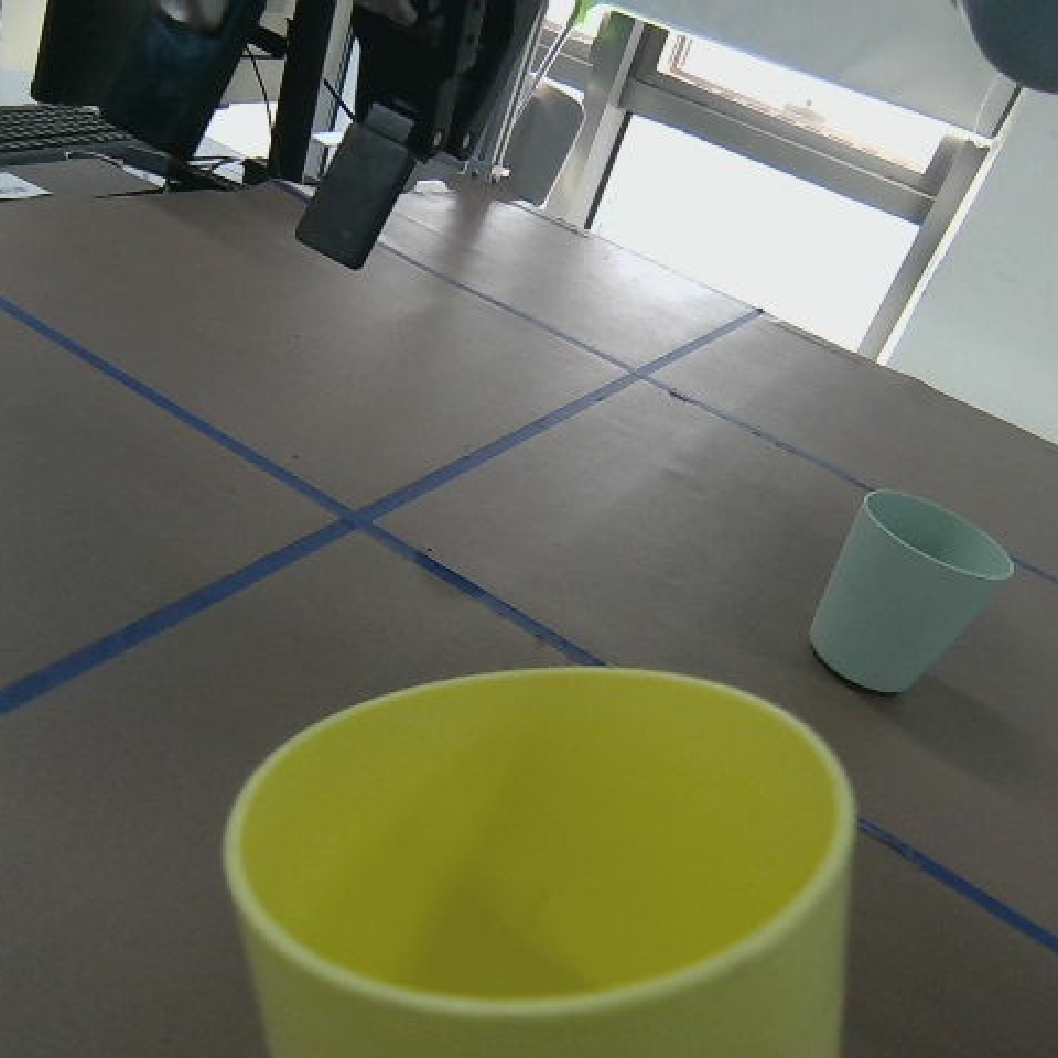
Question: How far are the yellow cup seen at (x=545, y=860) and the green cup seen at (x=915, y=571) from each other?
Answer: About 37.7 cm.

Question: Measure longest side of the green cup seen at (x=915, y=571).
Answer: Best guess, 10.1 cm.

